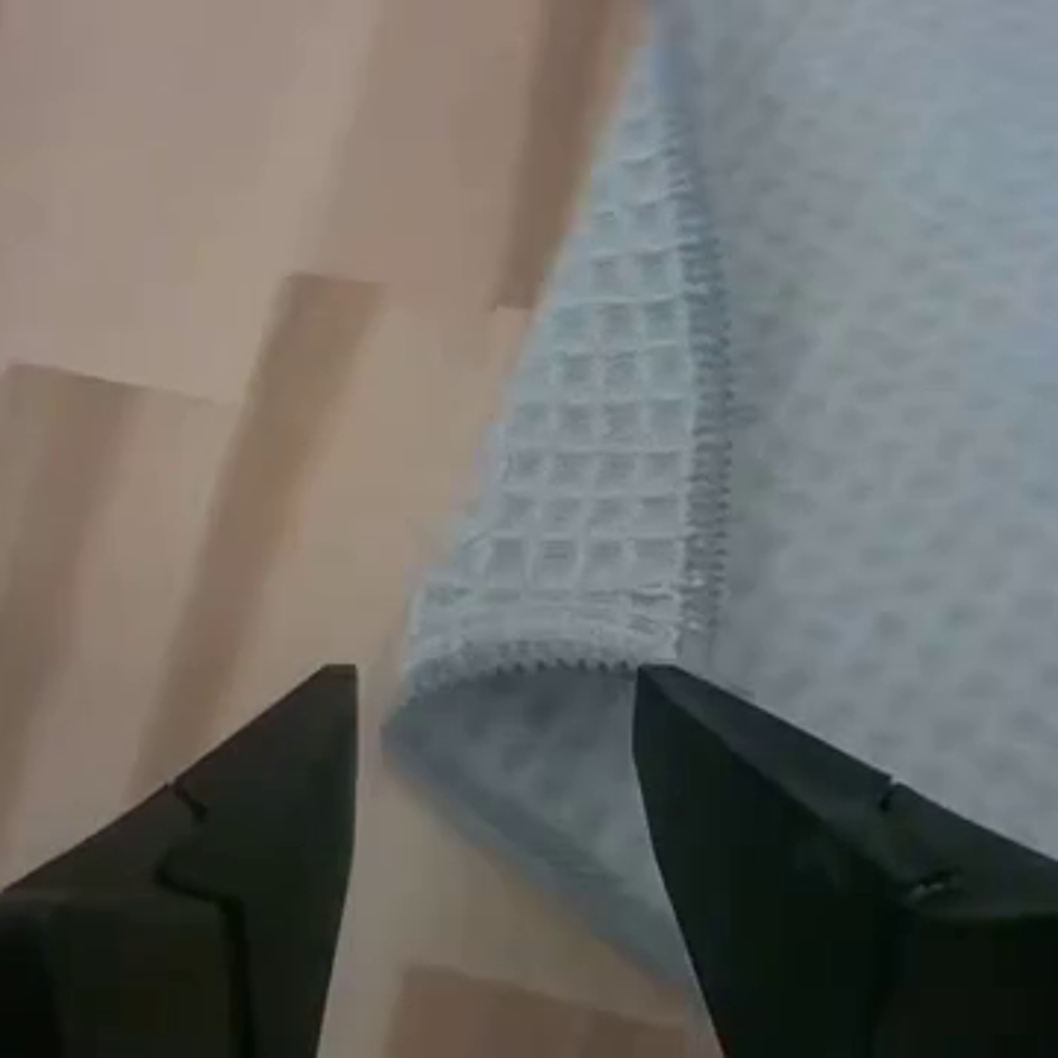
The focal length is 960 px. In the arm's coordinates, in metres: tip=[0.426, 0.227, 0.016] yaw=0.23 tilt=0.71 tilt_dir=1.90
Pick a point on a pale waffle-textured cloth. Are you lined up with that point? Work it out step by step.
Pale waffle-textured cloth: at (915, 456)
Where the gripper would land if lowered vertically: (497, 730)
Offset right in the picture ~ 0.064 m
Offset up in the picture ~ 0.040 m
Picture right, in the arm's axes = (cos(yaw), sin(yaw)) = (cos(0.23), sin(0.23)) = (0.974, 0.228)
Picture up, in the arm's axes = (-sin(yaw), cos(yaw)) = (-0.228, 0.974)
Move = offset right * picture right + offset up * picture up = 0.064 * (0.974, 0.228) + 0.040 * (-0.228, 0.974) = (0.053, 0.054) m
Target = tip + move = (0.426, 0.227) + (0.053, 0.054) = (0.479, 0.281) m
Distance to move = sqrt(0.053**2 + 0.054**2) = 0.076 m
Lined up (within 0.02 m)? 0.076 >= 0.02, so no
